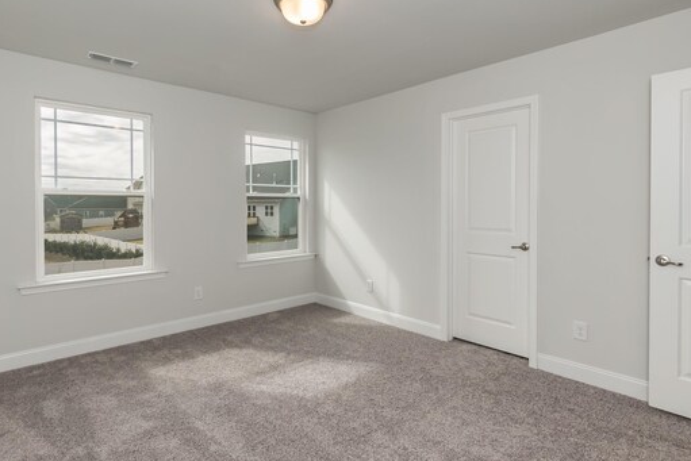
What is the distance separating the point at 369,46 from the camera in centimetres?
297

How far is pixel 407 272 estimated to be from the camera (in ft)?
13.7

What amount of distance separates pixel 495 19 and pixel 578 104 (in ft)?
3.04

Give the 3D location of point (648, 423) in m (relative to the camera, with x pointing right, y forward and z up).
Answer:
(1.76, 2.46, -1.12)

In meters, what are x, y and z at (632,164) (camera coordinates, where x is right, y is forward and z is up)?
(1.90, 2.75, 0.44)

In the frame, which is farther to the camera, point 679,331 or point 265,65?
point 265,65

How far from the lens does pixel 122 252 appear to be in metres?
3.77

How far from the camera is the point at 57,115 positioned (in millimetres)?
3306

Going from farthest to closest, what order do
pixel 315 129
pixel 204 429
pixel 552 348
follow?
pixel 315 129
pixel 552 348
pixel 204 429

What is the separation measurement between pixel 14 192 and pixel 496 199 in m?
3.90

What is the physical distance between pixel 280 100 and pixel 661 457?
165 inches

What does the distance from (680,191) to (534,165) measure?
935 mm

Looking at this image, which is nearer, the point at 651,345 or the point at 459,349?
the point at 651,345

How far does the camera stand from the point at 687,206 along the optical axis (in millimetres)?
2463

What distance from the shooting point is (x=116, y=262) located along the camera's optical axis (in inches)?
148

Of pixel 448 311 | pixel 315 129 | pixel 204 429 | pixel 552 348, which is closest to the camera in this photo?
pixel 204 429

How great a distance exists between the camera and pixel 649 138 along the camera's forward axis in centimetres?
264

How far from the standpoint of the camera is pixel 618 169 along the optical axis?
9.21 ft

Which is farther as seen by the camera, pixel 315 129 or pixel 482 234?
pixel 315 129

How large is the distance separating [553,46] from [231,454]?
3416 mm

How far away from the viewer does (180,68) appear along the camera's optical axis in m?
3.41

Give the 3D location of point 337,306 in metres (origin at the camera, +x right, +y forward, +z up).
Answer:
(-0.10, 4.95, -0.91)

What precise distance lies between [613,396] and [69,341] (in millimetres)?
4136
